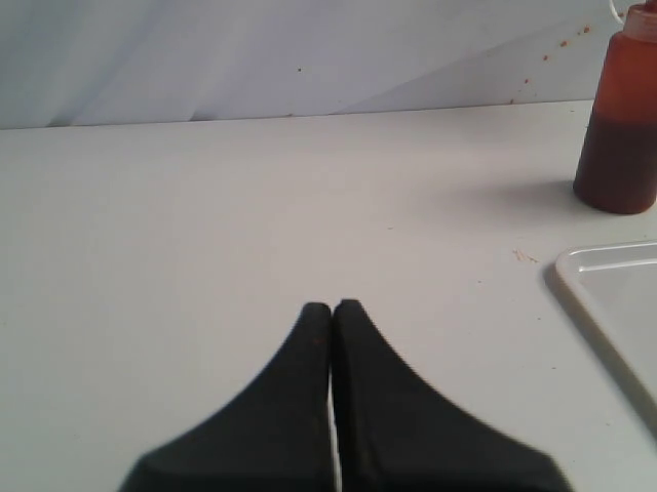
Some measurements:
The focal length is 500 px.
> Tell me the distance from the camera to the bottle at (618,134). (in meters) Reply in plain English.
Close to 0.432 m.
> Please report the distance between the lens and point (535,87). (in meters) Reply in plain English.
I'd say 0.670 m.
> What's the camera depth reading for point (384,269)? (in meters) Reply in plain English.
0.405 m or so.
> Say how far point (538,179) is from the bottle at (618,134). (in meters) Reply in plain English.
Roughly 0.092 m in a straight line.
